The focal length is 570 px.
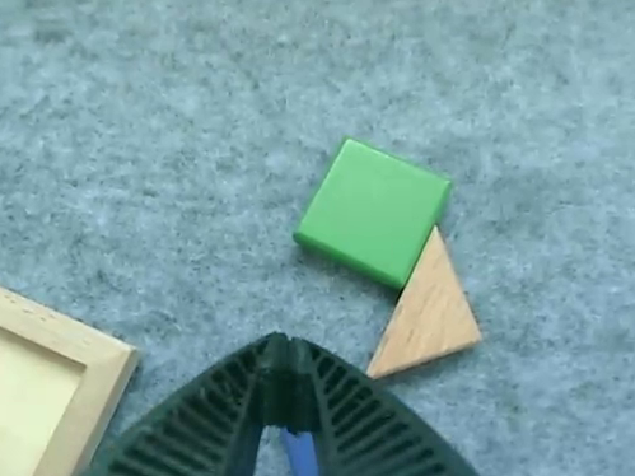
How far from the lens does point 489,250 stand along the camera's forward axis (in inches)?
6.70

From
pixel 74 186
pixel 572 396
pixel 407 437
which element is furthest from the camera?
pixel 74 186

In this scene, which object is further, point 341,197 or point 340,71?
point 340,71

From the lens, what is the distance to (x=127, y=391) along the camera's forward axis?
0.546 feet

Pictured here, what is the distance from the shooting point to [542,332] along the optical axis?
0.16 metres

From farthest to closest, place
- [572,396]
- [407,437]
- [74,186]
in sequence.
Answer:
1. [74,186]
2. [572,396]
3. [407,437]

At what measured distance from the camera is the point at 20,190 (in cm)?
18.5

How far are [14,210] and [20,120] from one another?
0.103 ft

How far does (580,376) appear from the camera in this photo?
0.521 feet

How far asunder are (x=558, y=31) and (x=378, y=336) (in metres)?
0.12

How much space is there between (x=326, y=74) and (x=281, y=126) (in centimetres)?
2.3

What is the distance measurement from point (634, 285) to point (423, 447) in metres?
0.11

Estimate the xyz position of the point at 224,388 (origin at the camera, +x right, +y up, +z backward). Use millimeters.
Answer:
(-17, -28, -107)

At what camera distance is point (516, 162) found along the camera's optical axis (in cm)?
17.7

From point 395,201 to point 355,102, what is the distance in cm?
4.0

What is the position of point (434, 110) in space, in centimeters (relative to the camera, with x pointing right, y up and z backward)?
(3.8, 4.1, -18.4)

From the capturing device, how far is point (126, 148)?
18.7 cm

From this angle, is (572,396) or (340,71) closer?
(572,396)

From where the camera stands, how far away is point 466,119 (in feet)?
0.60

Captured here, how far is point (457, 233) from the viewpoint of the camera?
0.17 meters

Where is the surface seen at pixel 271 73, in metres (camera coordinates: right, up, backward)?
(-0.015, 0.055, -0.191)
